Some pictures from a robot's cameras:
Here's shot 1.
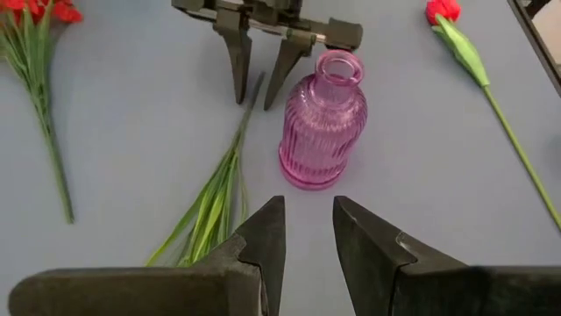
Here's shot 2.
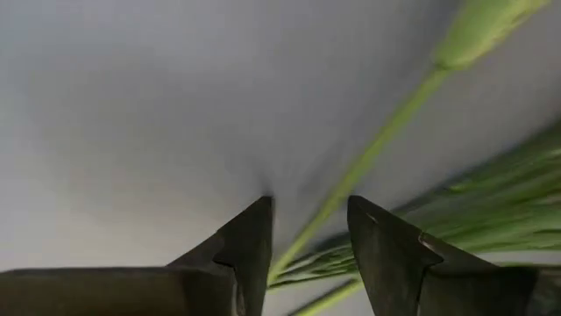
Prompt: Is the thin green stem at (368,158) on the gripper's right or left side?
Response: Right.

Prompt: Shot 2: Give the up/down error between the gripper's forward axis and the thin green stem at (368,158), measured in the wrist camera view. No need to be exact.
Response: Up 21 millimeters.

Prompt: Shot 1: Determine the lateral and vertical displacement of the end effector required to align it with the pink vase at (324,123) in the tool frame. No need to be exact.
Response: Right 18 millimeters and up 12 millimeters.

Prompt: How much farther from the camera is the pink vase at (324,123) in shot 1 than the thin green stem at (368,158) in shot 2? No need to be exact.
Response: 96 millimeters.

